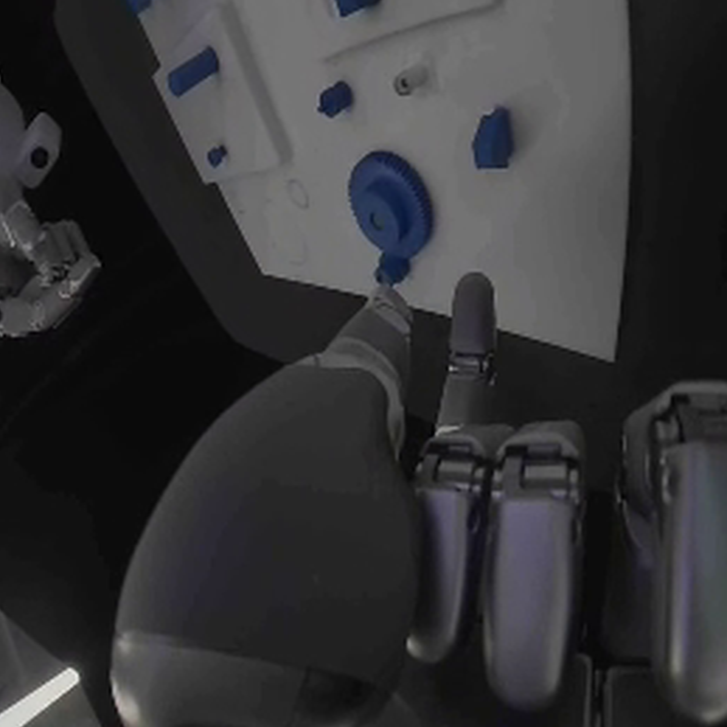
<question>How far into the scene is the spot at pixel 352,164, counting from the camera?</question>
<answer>approx. 24.9 centimetres</answer>
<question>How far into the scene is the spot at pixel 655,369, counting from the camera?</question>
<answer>approx. 18.9 centimetres</answer>
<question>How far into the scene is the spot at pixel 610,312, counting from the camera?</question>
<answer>approx. 18.6 centimetres</answer>
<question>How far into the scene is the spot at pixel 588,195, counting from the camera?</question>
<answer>approx. 15.9 centimetres</answer>
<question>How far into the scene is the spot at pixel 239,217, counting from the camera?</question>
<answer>approx. 39.6 centimetres</answer>
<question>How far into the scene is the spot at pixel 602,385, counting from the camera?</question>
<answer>approx. 22.6 centimetres</answer>
